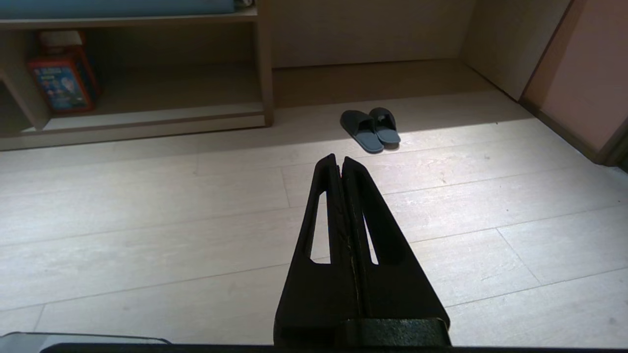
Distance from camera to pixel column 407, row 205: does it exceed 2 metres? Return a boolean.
false
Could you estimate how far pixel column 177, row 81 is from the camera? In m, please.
1.377 metres
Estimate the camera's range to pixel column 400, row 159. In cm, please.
117.5 centimetres
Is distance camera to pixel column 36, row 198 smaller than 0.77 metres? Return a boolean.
false
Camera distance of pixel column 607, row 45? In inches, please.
42.8 inches
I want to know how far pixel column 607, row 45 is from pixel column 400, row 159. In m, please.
0.796 metres
